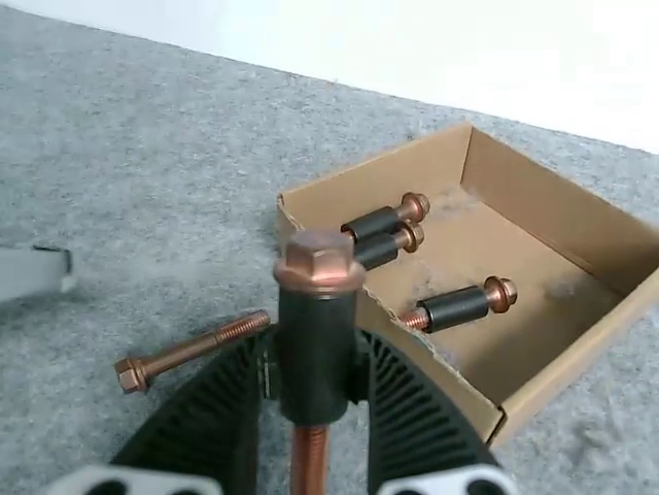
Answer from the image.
I'd like the distance from the camera to the box located at (535, 206). Reply in plain English. -> Measured from the camera, the box located at (535, 206) is 30.8 cm away.
Where along the depth axis is pixel (215, 269), counting from the camera? Reply in plain English. -> Pixel (215, 269) is at a depth of 28.1 cm.
How far is the black sleeve located at (311, 345) from the box located at (535, 206)? Reply in plain English. -> In the real scene, the black sleeve located at (311, 345) and the box located at (535, 206) are separated by 24.5 cm, point to point.
Work out how far the black sleeve located at (311, 345) is from the camera's viewpoint. Reply in plain English. -> In this image, the depth of the black sleeve located at (311, 345) is roughly 11.0 cm.
For pixel (212, 156) and the loose bolt located at (191, 352), whose distance to the camera is larger? Reply in plain English. -> Ranking pixel (212, 156) and the loose bolt located at (191, 352) by depth, the farther comes out as pixel (212, 156).
What's the distance to pixel (335, 38) from the camera position? Reply in plain English. -> The depth of pixel (335, 38) is 46.3 cm.
camera-to-pixel (555, 188) minus camera-to-pixel (59, 415)? Reply in plain English. -> Measured from the camera, pixel (555, 188) sits behind pixel (59, 415) by 8.5 cm.
How far is the loose bolt located at (191, 352) from pixel (319, 139)? Reply in plain English. -> The actual distance between the loose bolt located at (191, 352) and pixel (319, 139) is close to 24.0 cm.
